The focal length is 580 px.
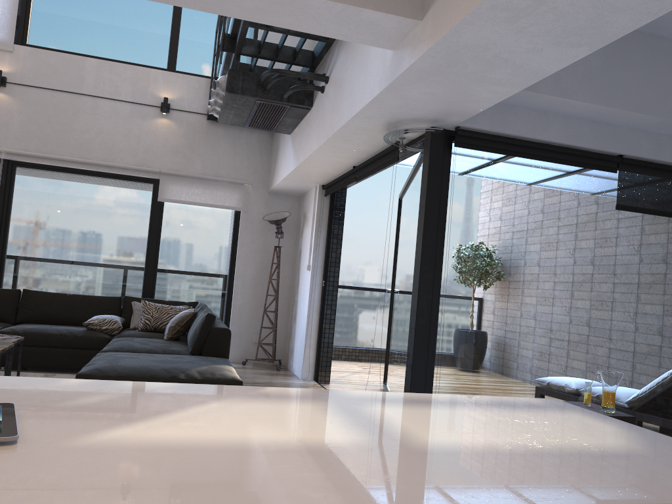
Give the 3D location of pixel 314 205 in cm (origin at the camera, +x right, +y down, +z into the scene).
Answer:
(-23, -59, 621)

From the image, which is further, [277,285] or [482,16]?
[277,285]

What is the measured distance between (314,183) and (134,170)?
6.96ft

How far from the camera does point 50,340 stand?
521 centimetres

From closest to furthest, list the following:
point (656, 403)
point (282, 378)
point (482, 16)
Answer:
point (482, 16) → point (656, 403) → point (282, 378)

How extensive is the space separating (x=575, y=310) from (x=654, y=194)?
0.99 meters

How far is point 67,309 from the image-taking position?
5898 mm

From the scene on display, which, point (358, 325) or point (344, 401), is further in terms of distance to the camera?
point (358, 325)

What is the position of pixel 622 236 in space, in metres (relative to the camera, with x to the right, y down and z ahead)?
(2.02, -0.17, 4.09)

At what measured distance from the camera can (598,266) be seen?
4035 millimetres

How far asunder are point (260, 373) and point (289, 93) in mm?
3049

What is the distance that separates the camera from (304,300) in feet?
20.6

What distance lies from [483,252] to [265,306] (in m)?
3.48

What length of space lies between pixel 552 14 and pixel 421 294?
6.21 feet

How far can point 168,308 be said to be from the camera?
5889 mm

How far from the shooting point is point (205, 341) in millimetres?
4631

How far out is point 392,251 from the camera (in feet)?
145

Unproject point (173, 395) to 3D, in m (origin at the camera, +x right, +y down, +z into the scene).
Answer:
(-0.37, 0.30, 1.31)

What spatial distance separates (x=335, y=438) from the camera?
1.07 meters

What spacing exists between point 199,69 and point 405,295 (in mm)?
3990

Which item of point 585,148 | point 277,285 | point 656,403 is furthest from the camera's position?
point 277,285

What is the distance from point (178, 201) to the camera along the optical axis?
6.71 m

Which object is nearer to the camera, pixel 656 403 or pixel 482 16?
pixel 482 16
